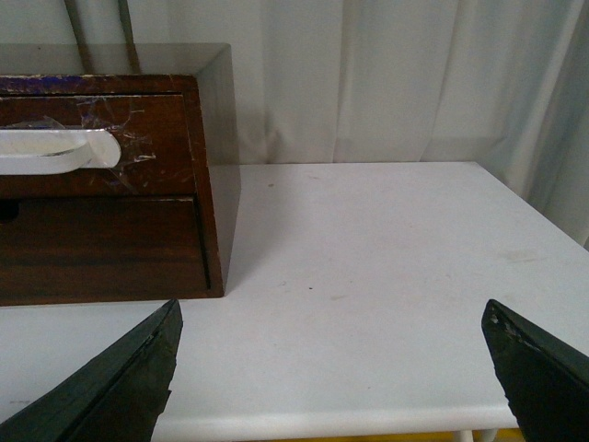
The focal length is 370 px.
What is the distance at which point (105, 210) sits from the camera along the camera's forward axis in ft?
1.001

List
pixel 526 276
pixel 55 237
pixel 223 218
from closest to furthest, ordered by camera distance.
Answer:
pixel 55 237 → pixel 223 218 → pixel 526 276

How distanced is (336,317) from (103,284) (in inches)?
8.93

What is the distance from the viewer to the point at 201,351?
320mm

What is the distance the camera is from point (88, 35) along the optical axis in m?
0.535

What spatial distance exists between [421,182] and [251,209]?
0.952ft

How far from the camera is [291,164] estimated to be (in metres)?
0.681

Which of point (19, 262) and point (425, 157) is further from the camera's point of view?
point (425, 157)

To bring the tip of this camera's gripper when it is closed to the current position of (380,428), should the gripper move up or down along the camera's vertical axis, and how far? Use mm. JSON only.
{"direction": "down", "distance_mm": 128}

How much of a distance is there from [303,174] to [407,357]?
0.393 metres

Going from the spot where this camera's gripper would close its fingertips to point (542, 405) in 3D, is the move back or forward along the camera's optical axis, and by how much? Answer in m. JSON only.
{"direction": "back", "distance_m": 0.021}

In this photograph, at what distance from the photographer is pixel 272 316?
1.173 feet

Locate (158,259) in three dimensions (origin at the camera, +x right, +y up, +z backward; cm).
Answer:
(-12.5, -3.1, -33.6)

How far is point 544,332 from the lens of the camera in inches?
3.33

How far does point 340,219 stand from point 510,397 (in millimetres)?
434

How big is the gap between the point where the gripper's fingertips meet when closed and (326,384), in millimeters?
222

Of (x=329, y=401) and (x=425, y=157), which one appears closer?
(x=329, y=401)

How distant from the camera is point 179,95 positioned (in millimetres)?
265

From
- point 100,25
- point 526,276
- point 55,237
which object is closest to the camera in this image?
point 55,237

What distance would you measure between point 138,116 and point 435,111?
523 millimetres

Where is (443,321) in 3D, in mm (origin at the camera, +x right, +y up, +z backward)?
(145, -94, -354)

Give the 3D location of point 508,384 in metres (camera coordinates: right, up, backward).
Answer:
(0.053, -0.039, -0.089)

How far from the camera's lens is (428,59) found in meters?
0.580

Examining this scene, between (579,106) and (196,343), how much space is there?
69.5 centimetres

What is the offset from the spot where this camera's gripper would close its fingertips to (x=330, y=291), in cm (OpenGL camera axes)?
(3.1, -4.8, -28.9)

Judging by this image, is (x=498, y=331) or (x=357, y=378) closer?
(x=498, y=331)

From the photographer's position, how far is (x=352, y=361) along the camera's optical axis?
0.314 meters
